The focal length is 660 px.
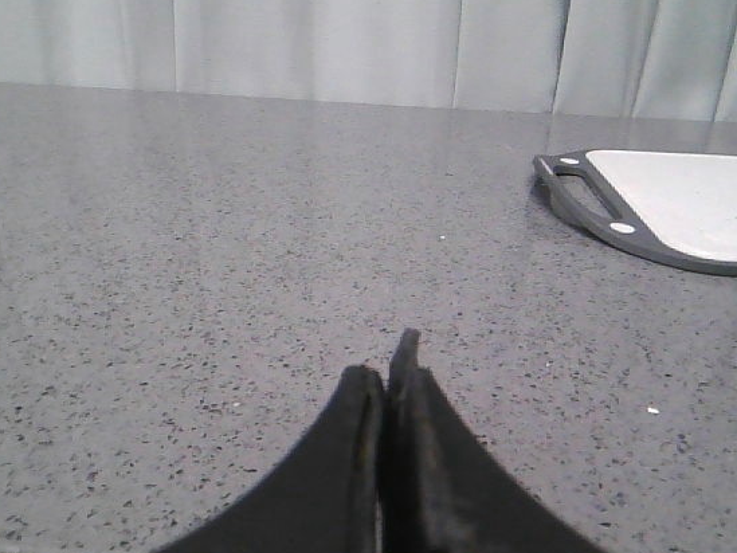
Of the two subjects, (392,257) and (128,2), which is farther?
(128,2)

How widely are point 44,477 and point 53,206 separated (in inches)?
9.97

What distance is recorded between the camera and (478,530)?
0.226 feet

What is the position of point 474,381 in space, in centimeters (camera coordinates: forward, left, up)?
(26.3, -4.3, -4.2)

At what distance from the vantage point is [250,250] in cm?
37.2

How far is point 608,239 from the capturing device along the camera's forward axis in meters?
0.39

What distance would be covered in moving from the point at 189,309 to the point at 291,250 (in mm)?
82

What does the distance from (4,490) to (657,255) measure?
332 mm

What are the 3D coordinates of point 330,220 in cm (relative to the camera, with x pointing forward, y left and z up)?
(41.7, 2.4, 3.5)

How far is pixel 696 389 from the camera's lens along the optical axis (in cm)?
26.4

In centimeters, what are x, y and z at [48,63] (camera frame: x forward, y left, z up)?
(75.3, 35.7, 23.8)

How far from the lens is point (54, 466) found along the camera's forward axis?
21.6 centimetres

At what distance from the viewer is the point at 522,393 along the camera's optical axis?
10.11 inches

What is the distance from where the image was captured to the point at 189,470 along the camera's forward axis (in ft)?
0.71

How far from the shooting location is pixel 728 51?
0.72m

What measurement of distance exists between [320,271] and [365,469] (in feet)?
0.86

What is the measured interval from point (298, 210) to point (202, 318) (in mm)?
147

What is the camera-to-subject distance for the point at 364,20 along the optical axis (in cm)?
72.0

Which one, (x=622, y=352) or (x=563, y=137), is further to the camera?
(x=563, y=137)

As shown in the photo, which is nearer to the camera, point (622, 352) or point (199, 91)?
point (622, 352)

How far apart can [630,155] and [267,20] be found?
1.347 feet

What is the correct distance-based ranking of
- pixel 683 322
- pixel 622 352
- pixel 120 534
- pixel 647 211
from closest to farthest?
pixel 120 534, pixel 622 352, pixel 683 322, pixel 647 211

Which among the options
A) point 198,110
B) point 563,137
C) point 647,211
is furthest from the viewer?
point 198,110
